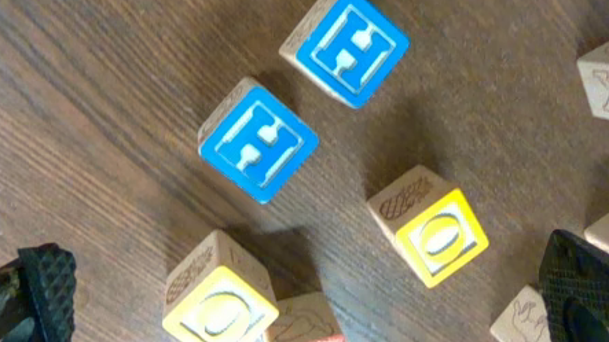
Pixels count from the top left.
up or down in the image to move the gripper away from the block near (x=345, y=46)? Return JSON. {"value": "down"}
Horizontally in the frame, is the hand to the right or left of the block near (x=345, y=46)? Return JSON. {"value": "left"}
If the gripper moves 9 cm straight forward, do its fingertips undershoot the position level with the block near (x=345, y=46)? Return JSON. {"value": false}
